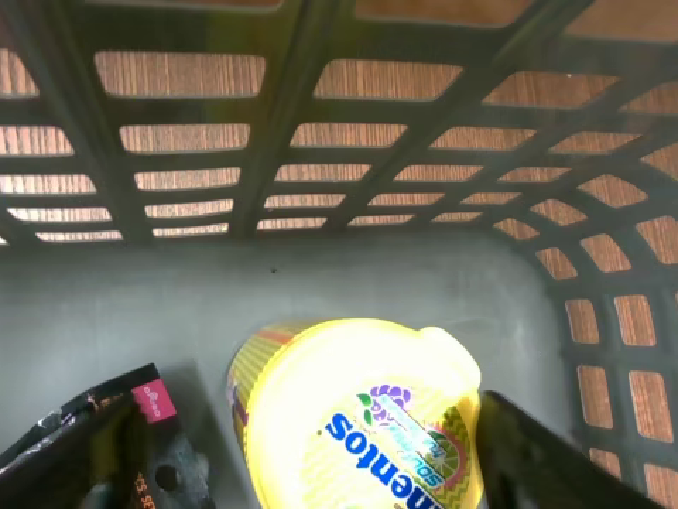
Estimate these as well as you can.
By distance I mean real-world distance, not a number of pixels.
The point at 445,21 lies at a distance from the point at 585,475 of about 6.8 cm.
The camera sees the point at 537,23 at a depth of 7.3 cm.
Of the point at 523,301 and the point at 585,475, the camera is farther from the point at 523,301.
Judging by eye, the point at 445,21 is 7.0 cm from the camera.
